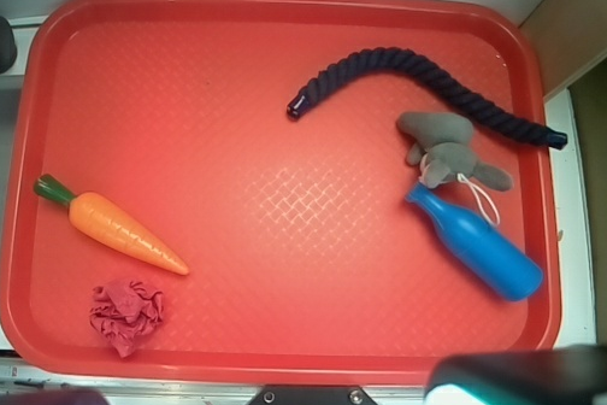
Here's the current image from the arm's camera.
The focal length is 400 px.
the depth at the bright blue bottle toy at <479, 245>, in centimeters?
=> 27.4 centimeters
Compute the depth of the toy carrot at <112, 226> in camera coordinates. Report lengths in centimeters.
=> 28.2 centimeters
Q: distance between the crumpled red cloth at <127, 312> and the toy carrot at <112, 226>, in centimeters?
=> 6.3 centimeters
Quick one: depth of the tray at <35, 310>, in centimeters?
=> 29.1 centimeters
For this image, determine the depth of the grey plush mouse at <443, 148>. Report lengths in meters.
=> 0.273 meters
